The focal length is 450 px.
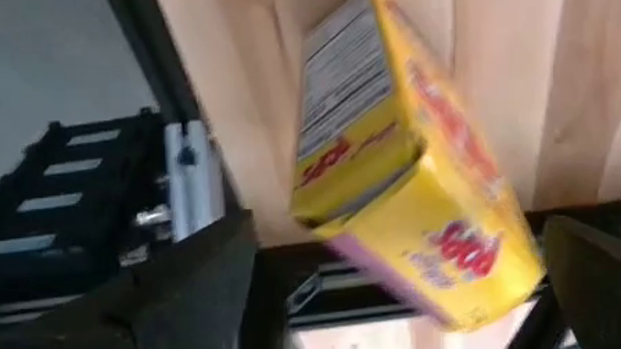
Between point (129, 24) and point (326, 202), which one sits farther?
point (129, 24)

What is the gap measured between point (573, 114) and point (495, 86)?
51 mm

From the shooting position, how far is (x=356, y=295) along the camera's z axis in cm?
31.0

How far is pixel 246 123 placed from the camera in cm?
24.3

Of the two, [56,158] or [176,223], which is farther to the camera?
[56,158]

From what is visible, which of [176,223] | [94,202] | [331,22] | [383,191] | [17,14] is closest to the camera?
[383,191]

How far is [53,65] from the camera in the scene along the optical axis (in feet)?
3.80

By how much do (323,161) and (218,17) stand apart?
119mm

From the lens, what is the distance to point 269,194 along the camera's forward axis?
27.6 cm

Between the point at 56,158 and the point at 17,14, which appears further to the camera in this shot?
the point at 17,14

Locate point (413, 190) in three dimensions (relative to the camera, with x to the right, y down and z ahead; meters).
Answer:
(0.024, 0.004, 0.102)

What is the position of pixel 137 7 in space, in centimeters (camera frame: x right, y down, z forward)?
(-7.5, -7.4, 20.4)

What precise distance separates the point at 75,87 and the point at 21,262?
99.4cm

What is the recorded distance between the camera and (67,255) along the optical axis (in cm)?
32.5

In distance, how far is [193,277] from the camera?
0.08 metres

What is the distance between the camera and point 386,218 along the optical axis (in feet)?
0.35

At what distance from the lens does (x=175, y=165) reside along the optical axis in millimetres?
247

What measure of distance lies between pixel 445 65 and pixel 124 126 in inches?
12.89

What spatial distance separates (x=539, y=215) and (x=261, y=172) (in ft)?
0.59

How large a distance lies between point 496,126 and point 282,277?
158 millimetres

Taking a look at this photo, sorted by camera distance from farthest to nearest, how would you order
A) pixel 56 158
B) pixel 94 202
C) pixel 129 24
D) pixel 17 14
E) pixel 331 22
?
1. pixel 17 14
2. pixel 56 158
3. pixel 94 202
4. pixel 129 24
5. pixel 331 22

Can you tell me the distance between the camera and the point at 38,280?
0.33m

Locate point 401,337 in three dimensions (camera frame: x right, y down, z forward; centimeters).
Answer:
(7.2, 12.8, 35.3)
